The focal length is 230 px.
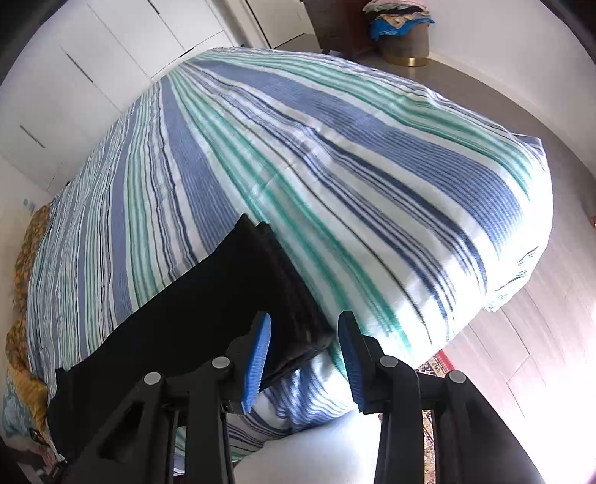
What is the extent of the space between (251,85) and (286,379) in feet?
1.634

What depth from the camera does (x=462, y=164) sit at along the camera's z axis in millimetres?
151

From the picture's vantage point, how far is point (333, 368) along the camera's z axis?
13.0 centimetres

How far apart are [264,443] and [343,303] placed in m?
0.139

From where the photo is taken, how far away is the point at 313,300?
16.1 centimetres

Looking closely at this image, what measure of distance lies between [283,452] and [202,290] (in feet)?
0.510

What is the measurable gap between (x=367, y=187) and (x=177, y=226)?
0.777 ft

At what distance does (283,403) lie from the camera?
0.133 metres

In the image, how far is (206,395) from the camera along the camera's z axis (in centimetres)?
5.8

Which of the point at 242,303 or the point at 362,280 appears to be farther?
the point at 242,303

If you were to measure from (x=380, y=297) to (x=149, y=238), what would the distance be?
0.319 meters

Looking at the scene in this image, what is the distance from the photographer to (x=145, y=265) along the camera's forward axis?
0.275 meters

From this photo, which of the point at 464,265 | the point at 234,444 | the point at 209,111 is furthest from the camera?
the point at 209,111

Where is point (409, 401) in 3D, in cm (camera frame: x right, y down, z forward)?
(3.4, 4.7, 5.2)

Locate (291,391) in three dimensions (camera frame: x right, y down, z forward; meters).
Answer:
(-0.005, 0.099, 0.134)

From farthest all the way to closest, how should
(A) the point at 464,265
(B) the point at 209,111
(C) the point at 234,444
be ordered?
(B) the point at 209,111 → (C) the point at 234,444 → (A) the point at 464,265

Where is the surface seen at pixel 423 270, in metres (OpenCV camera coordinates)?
(0.080, 0.017, 0.134)

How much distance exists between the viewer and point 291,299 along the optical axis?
155 millimetres

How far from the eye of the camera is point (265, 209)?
0.237 m

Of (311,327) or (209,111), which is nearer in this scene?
(311,327)

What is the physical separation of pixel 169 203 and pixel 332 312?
0.950 ft

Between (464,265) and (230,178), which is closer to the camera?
(464,265)

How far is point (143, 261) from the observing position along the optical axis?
281mm
